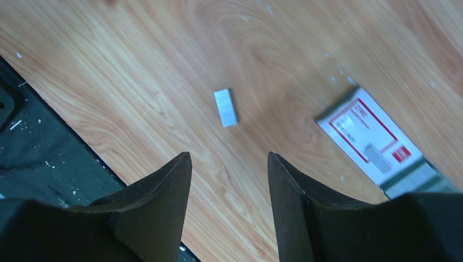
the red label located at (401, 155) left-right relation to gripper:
Right
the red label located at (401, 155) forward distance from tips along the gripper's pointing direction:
0.5 in
